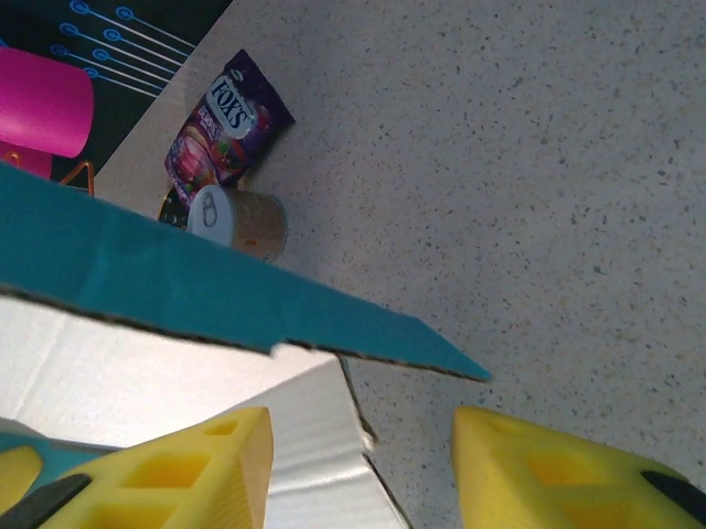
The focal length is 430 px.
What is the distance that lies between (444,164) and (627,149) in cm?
11.4

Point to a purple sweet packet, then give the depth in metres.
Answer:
(226, 121), 0.427 metres

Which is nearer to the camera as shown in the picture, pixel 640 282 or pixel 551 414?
pixel 640 282

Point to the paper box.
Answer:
[166,287]

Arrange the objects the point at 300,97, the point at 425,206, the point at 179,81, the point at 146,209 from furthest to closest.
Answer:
the point at 146,209
the point at 179,81
the point at 300,97
the point at 425,206

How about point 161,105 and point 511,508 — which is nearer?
point 511,508

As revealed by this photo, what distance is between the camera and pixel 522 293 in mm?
271

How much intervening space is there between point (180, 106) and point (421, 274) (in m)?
0.433

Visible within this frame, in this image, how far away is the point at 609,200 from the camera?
0.240 m

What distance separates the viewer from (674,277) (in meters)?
0.220

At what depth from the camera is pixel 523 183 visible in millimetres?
272

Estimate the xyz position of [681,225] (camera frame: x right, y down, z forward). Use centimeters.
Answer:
(16.7, -2.2, 21.9)

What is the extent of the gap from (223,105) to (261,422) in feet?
1.371

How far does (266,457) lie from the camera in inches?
3.53

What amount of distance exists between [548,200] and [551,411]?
0.419 ft

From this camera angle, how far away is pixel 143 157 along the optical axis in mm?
634

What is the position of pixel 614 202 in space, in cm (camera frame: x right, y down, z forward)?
(14.5, -3.7, 23.8)

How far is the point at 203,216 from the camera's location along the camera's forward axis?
0.404 m

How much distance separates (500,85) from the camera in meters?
0.283
